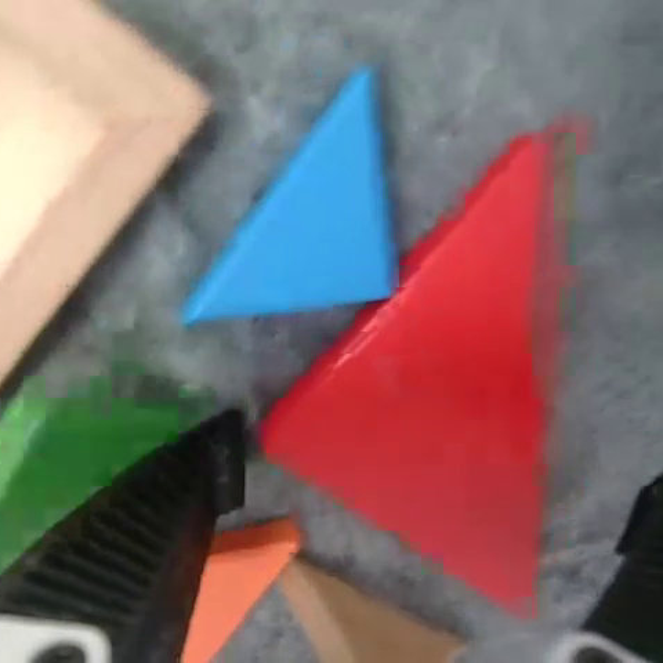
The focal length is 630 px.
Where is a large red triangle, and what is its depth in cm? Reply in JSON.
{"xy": [446, 399], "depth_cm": 10.9}
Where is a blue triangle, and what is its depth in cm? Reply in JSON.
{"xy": [314, 242], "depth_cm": 9.4}
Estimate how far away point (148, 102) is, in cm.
8.6
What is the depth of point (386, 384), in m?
0.107
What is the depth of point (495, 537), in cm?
12.3
